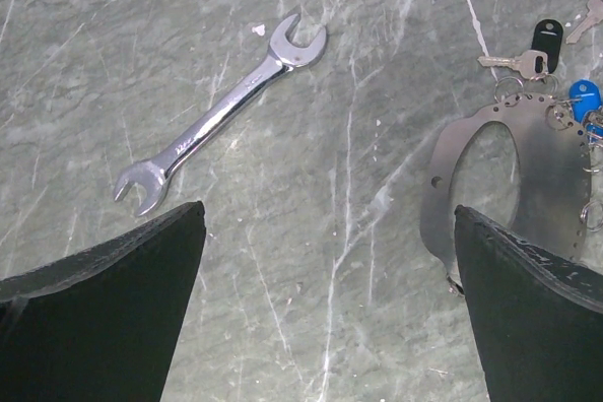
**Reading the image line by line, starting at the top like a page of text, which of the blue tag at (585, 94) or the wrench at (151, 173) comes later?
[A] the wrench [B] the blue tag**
A

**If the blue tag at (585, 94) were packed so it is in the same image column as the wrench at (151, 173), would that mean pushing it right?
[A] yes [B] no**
B

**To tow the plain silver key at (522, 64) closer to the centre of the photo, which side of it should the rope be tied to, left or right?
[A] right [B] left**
B

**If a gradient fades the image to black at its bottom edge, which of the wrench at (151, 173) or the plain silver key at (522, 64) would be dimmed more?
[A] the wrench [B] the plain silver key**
A

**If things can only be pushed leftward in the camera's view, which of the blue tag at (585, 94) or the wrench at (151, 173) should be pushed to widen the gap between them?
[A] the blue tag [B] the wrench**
B

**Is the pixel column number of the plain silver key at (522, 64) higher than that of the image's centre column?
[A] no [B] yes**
B

